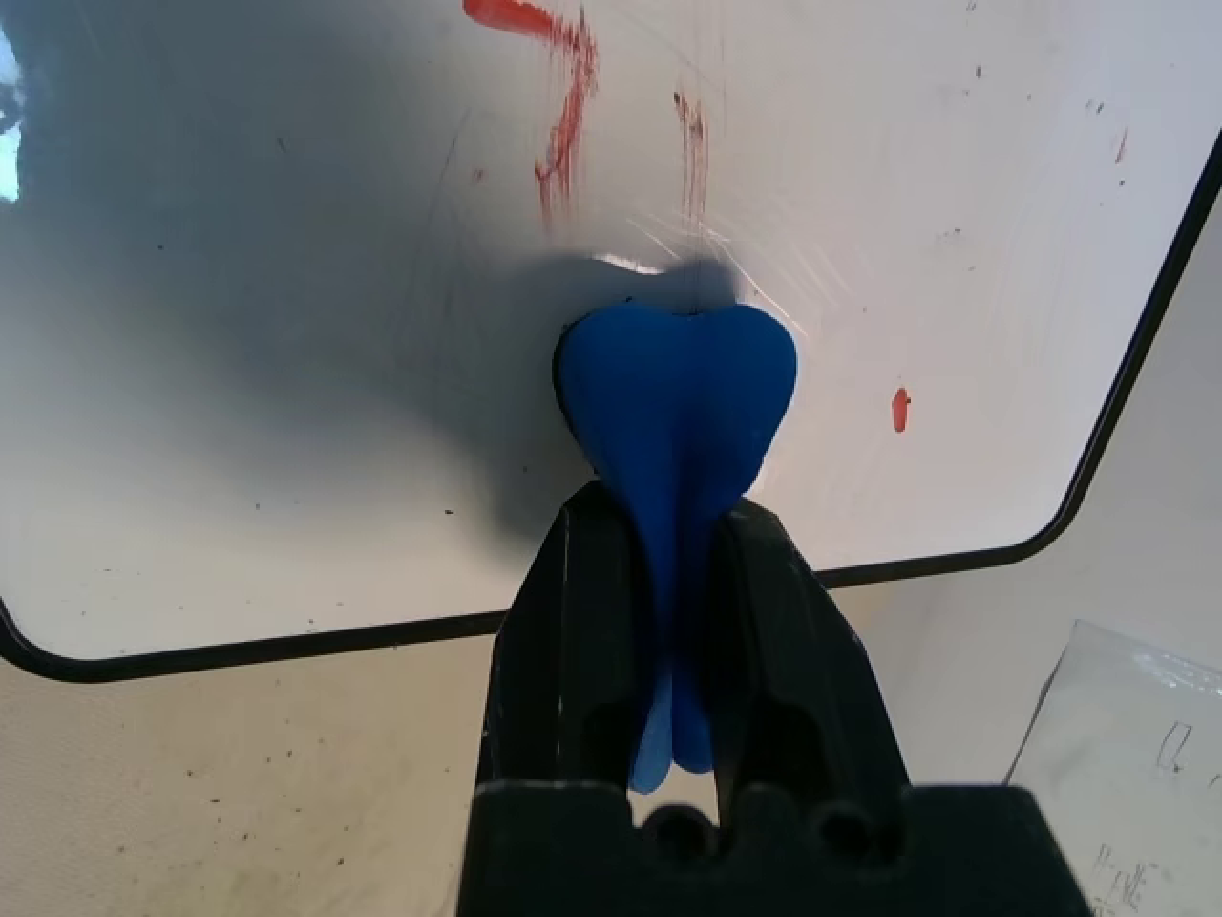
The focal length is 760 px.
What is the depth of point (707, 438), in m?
0.11
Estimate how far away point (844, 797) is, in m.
0.07
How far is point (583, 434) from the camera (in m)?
0.11
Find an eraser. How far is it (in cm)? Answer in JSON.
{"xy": [680, 409], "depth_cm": 10.9}
